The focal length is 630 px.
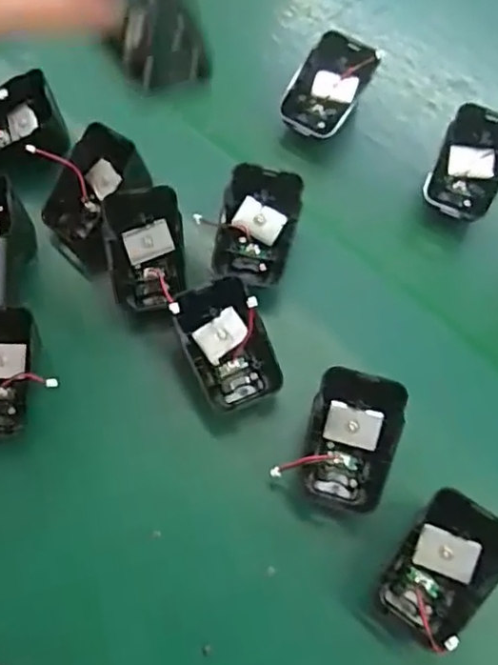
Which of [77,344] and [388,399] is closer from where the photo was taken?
[388,399]

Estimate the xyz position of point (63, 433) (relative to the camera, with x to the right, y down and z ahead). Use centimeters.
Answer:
(-10.4, 5.7, 35.1)

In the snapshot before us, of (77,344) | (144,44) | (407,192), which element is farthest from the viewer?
(407,192)

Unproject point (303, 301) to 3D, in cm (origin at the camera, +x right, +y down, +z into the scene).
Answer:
(3.4, -1.9, 40.0)

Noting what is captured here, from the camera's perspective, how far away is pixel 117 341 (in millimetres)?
367

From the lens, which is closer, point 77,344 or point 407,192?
point 77,344

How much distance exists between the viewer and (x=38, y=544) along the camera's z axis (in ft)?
1.104

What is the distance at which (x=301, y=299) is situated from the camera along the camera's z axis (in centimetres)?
40.0

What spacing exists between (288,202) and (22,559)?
248 mm

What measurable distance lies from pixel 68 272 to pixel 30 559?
0.166 metres

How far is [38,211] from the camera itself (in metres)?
0.387

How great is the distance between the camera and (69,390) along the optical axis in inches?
14.10

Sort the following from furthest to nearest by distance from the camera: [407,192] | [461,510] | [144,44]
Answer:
[407,192]
[461,510]
[144,44]

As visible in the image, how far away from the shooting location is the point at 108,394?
359 millimetres

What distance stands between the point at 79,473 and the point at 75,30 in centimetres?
22.2

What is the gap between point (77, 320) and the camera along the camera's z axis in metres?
0.369

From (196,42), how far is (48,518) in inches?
9.89

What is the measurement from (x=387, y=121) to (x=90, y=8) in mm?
265

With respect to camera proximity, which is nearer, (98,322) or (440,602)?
(440,602)

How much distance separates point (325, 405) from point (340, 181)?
18.0 cm

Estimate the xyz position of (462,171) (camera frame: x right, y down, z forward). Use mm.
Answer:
(137, -104, 415)

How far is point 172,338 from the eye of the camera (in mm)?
369

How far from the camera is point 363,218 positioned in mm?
427
